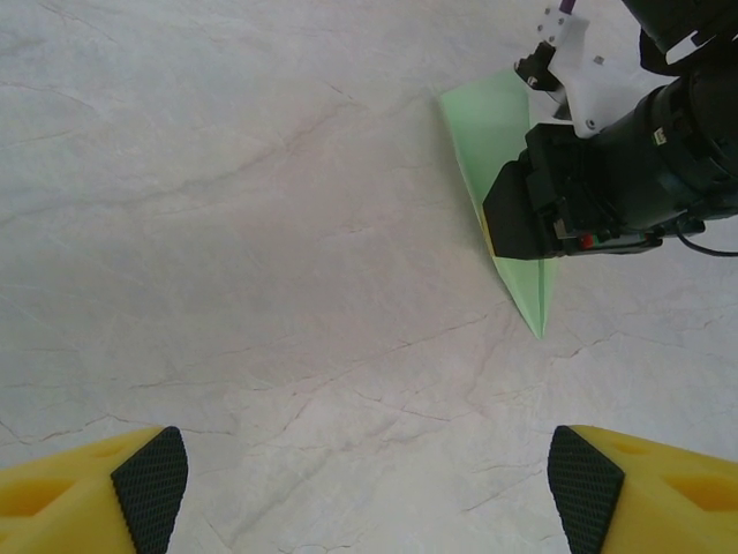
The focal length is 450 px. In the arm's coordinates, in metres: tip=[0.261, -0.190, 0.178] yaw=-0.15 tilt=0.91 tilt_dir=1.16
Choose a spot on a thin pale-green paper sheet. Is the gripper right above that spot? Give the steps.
Thin pale-green paper sheet: pixel (488, 112)
Spot straight below the gripper: (264, 465)
Gap right in the picture ≈ 0.154 m
Gap up in the picture ≈ 0.262 m
Picture right, in the arm's axes = (cos(yaw), sin(yaw)) = (cos(-0.15), sin(-0.15)) = (0.989, -0.149)
Picture up, in the arm's axes = (-sin(yaw), cos(yaw)) = (0.149, 0.989)
Move = gap right * picture right + gap up * picture up = 0.154 * (0.989, -0.149) + 0.262 * (0.149, 0.989) = (0.191, 0.236) m
Goal = tip + move = (0.261, -0.190) + (0.191, 0.236) = (0.452, 0.046) m
Distance to move = sqrt(0.191^2 + 0.236^2) = 0.304 m
Lined up (within 0.02 m)? 0.304 >= 0.02, so no
